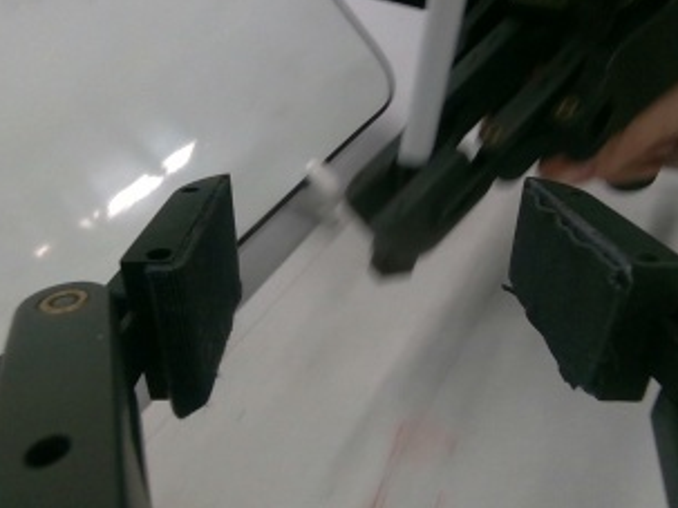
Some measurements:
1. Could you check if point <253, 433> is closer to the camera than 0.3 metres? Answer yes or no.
Yes.
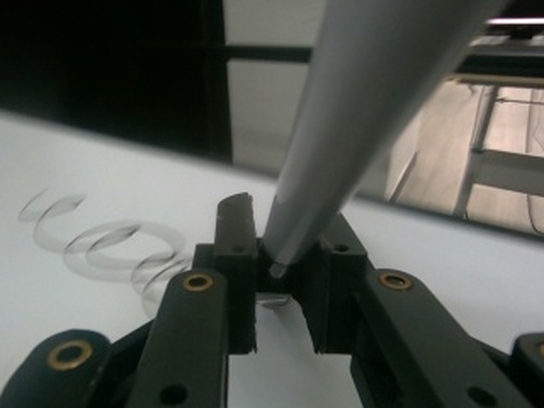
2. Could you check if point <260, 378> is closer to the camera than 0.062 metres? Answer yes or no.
No.
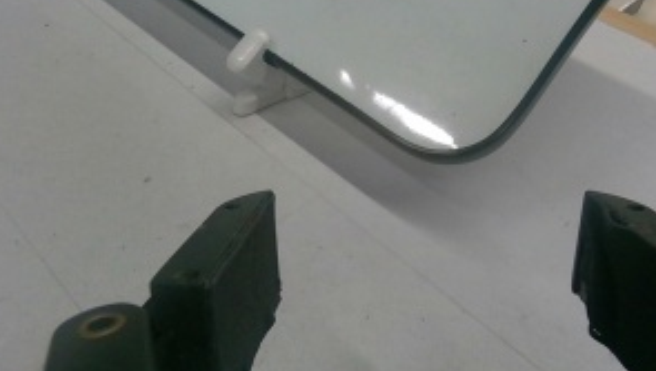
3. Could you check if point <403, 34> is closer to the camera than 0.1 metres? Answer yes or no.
No.
